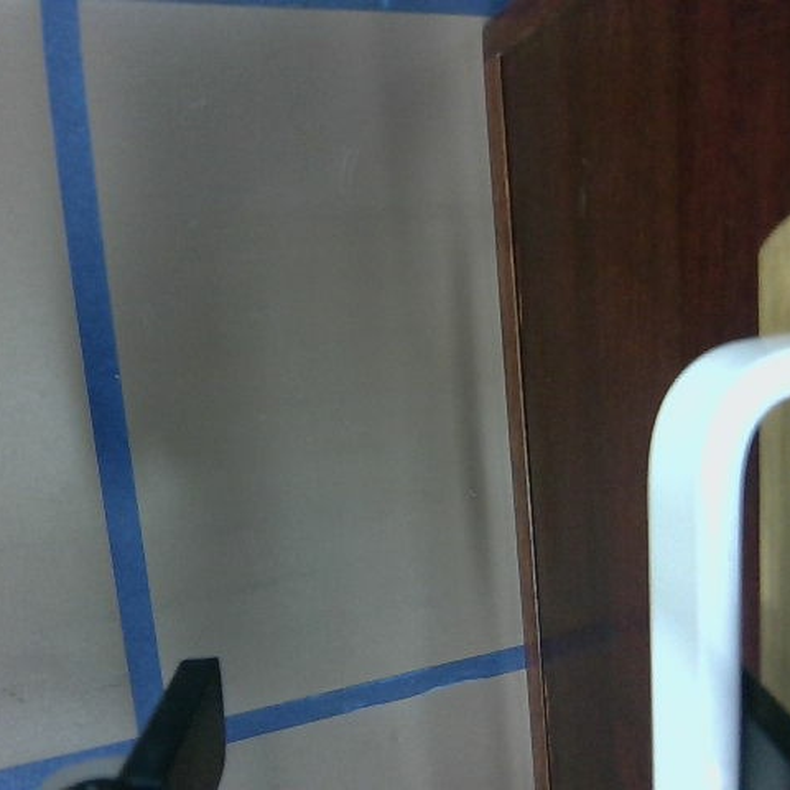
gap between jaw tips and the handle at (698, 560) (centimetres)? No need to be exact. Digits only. 6
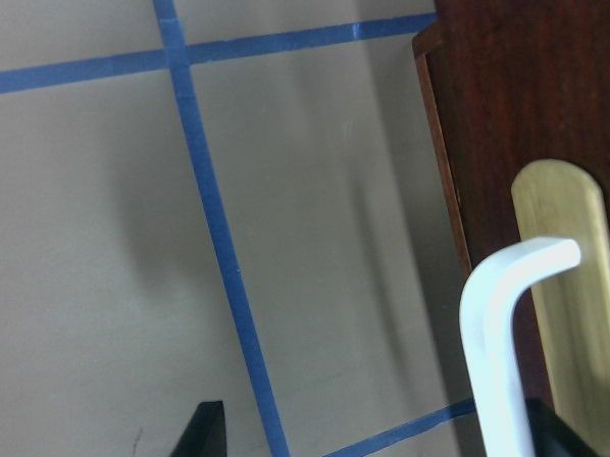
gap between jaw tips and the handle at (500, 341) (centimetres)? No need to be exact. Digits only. 5
